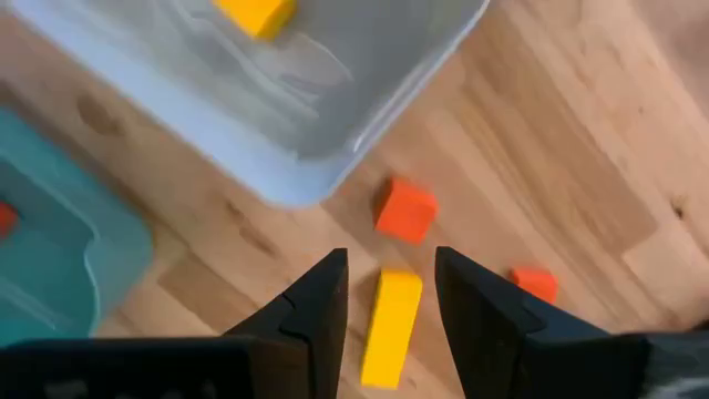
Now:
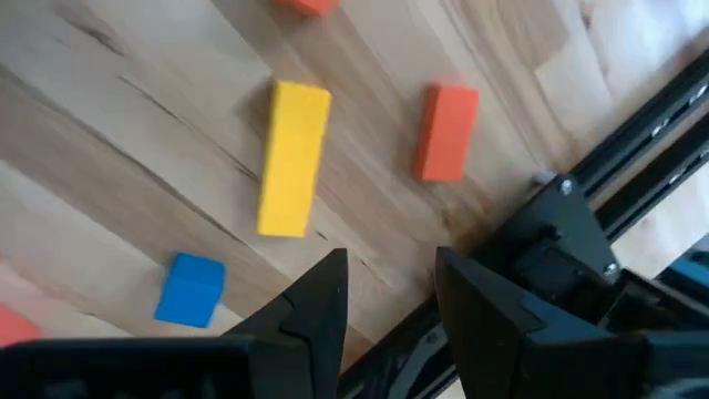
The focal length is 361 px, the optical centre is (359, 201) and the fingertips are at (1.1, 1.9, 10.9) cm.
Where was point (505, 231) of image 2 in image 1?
out of view
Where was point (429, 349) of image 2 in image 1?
out of view
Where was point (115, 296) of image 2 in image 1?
out of view
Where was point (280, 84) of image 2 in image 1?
[384, 271]
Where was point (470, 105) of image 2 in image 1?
[548, 284]
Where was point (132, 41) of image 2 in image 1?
[283, 249]
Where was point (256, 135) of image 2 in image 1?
[364, 307]
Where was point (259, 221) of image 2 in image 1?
[363, 371]
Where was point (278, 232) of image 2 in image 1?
[377, 382]
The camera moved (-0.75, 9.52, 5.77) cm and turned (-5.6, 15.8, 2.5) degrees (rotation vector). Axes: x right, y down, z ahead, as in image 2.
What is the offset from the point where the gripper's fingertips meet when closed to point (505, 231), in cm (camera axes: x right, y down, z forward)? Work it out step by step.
In image 1: out of view, so can't triangulate
Depth ≈ 26.4 cm
Right of the camera = (x - centre x) * depth / focal length = (505 - 359) * 26.4 / 361 = 10.7 cm
Down from the camera = (y - centre y) * depth / focal length = (231 - 201) * 26.4 / 361 = 2.2 cm
Offset = (right, down, depth) - fingertips = (10.7, 2.2, 26.4) - (1.1, 1.9, 10.9) = (9.6, 0.3, 15.5) cm
Is that point where the fingertips would close? no
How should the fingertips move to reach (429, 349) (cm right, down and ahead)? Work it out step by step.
In image 1: out of view, so can't triangulate
Depth ≈ 30.4 cm
Right of the camera = (x - centre x) * depth / focal length = (429 - 359) * 30.4 / 361 = 5.9 cm
Down from the camera = (y - centre y) * depth / focal length = (349 - 201) * 30.4 / 361 = 12.5 cm
Offset = (right, down, depth) - fingertips = (5.9, 12.5, 30.4) - (1.1, 1.9, 10.9) = (4.8, 10.6, 19.5) cm
Is that point where the fingertips would close? no
